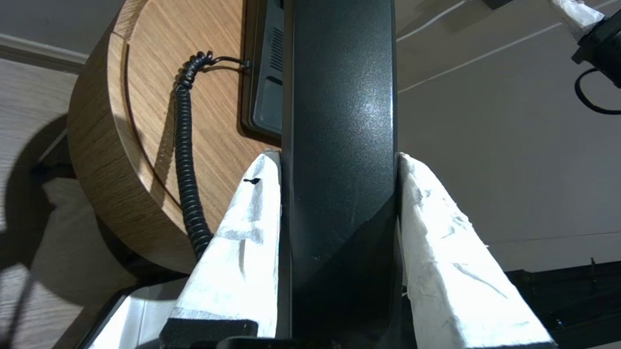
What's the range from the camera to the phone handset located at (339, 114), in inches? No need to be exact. around 4 in
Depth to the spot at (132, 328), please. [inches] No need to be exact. around 24 in
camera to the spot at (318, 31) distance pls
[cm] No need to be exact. around 11 cm
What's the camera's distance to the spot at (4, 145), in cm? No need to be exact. around 72 cm
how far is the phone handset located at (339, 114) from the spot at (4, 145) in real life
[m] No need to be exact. around 0.87 m
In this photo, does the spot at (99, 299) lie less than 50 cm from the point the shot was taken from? no
